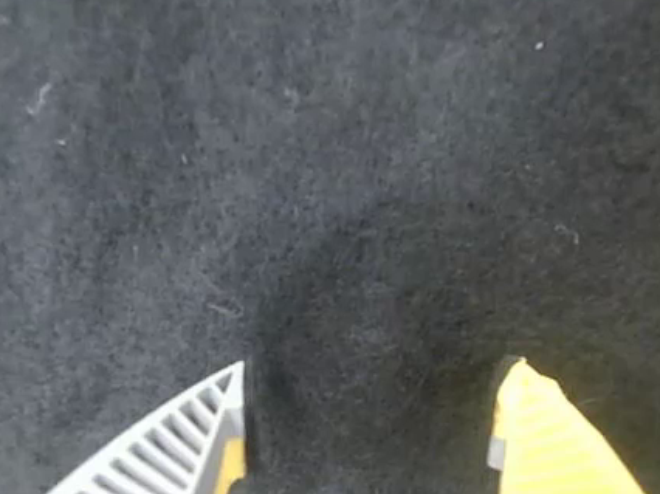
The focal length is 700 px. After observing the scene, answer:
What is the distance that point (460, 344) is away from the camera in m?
0.128

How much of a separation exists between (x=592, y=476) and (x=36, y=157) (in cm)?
10.1

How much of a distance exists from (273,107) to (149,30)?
2.4 centimetres

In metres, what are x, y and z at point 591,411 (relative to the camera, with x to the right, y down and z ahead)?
(0.047, 0.030, 0.131)

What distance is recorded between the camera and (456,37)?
119 mm

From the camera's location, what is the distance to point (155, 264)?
0.124 m

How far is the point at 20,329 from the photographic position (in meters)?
0.126

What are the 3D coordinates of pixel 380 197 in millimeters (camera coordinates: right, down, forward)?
(9, -9, 123)

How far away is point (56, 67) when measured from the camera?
4.62 inches

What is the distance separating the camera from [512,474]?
98 millimetres

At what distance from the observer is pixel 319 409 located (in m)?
0.130

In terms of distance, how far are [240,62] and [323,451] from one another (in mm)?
72

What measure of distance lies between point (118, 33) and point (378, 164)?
49 millimetres

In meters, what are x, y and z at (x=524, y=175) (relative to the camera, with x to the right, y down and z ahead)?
(0.033, -0.012, 0.123)

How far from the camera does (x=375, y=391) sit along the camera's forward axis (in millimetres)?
129

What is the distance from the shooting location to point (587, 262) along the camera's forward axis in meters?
0.126

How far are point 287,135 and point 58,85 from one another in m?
0.039
